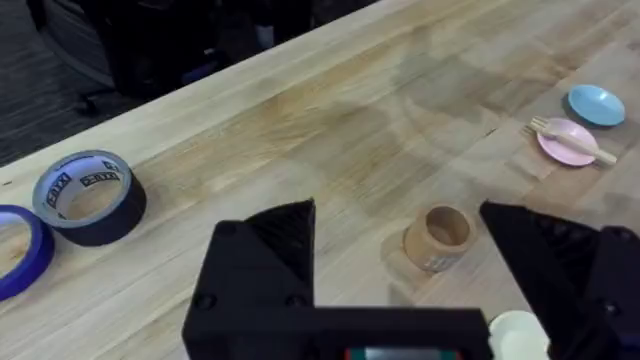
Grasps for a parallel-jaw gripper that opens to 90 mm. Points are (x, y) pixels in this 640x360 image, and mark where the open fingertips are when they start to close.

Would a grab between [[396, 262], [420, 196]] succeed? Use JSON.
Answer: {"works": false, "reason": "slips"}

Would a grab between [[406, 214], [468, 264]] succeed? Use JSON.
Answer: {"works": true}

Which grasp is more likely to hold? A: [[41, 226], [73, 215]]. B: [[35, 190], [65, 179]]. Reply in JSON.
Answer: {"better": "A", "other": "finger_hits_object"}

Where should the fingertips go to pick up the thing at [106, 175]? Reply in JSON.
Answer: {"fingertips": [[115, 186], [141, 168]]}

